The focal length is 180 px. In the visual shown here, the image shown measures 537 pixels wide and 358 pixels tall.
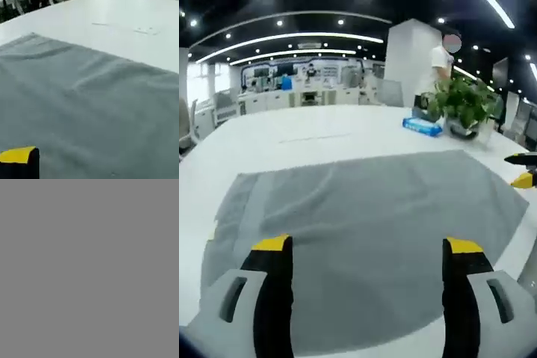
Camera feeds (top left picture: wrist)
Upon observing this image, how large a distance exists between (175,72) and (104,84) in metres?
0.137

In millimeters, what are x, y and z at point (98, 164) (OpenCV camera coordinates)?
(6, 86, 200)

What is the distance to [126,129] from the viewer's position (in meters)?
0.236

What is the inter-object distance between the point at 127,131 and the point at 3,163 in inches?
6.84

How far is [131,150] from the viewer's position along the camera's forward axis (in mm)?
208

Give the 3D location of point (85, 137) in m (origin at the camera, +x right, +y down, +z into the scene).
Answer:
(-0.008, 0.062, 0.236)

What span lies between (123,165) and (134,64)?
22.7 cm

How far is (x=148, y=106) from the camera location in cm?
26.4

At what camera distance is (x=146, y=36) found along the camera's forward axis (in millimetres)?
480

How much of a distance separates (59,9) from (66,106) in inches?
30.45

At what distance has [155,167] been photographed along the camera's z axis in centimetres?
18.3

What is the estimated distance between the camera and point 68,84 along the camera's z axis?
336 millimetres

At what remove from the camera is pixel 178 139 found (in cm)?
20.6

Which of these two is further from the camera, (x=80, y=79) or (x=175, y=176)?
(x=80, y=79)

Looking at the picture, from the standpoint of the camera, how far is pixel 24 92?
33.0cm

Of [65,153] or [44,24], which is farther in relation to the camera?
[44,24]

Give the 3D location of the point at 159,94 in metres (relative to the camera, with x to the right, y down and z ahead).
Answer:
(0.110, 0.010, 0.279)

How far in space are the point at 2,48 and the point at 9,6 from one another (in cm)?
161.3

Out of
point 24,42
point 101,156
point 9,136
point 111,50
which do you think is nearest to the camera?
point 101,156

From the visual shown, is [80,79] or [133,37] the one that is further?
[133,37]

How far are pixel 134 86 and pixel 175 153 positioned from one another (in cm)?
14.3

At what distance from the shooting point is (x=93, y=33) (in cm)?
53.1

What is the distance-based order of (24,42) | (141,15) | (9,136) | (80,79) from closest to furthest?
(9,136) → (80,79) → (24,42) → (141,15)
